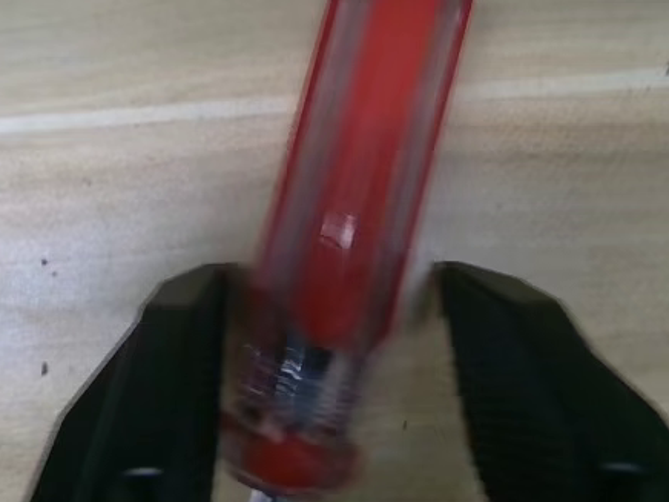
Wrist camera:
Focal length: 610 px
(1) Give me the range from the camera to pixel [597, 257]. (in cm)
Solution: Around 11.2 centimetres
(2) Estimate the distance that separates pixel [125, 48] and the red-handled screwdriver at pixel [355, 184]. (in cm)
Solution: Around 5.2 centimetres
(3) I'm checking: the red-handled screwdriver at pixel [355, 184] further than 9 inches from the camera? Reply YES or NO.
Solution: NO
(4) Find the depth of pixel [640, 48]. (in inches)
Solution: Around 4.5 inches
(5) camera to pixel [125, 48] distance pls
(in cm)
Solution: Around 10.9 centimetres
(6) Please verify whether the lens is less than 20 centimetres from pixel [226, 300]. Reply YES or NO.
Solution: YES
